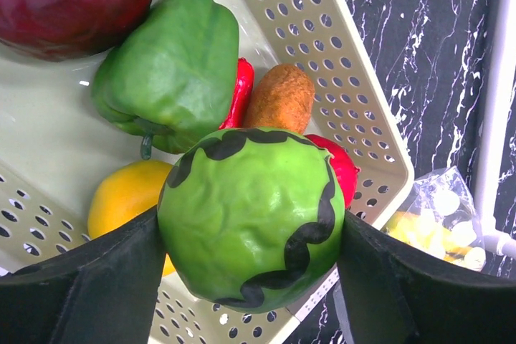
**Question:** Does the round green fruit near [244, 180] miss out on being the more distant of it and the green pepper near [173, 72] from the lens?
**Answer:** Yes.

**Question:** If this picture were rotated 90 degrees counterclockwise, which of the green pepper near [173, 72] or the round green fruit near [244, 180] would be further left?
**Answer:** The green pepper.

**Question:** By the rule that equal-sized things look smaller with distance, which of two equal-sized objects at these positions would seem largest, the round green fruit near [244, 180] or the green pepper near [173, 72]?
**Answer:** The round green fruit.

